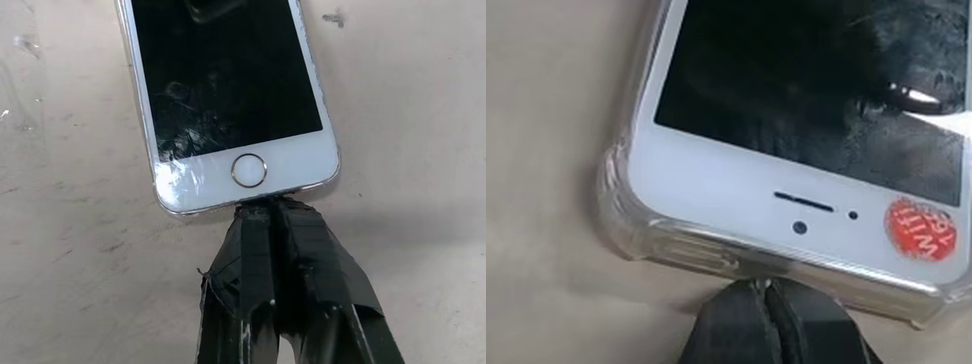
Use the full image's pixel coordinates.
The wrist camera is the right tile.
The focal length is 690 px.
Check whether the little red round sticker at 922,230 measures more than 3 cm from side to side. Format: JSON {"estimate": false}
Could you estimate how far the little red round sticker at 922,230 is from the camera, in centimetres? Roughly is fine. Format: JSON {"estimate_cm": 10}
